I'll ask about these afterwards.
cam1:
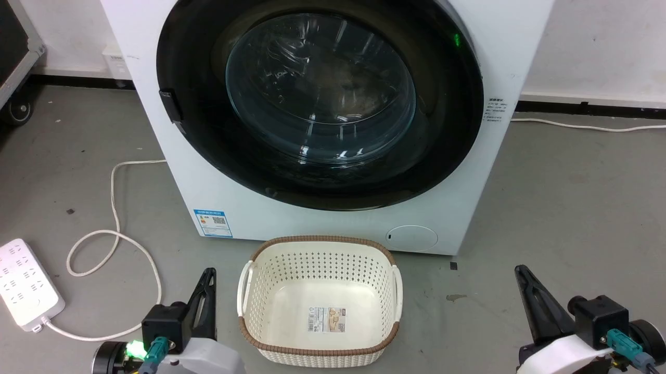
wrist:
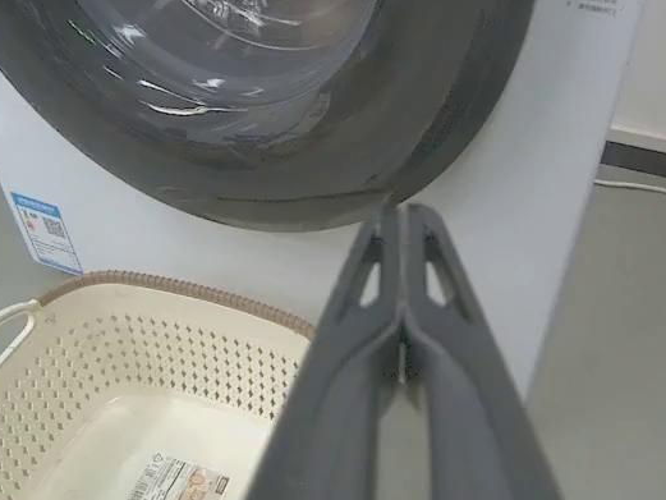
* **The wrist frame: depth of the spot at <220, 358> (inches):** 25
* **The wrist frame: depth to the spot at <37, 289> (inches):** 32
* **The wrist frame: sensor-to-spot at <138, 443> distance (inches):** 26
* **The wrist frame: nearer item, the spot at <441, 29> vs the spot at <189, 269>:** spot at <441, 29>
